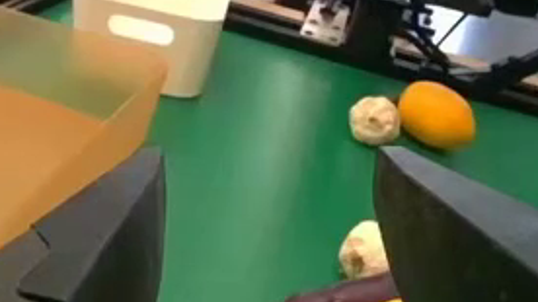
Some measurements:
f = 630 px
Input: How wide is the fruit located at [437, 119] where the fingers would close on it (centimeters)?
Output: Somewhere near 7 centimeters.
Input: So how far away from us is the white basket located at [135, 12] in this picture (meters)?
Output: That's 0.55 meters.
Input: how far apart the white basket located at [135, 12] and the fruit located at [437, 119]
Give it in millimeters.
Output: It comes to 290 millimeters.
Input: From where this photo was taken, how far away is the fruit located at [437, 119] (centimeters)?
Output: 58 centimeters.
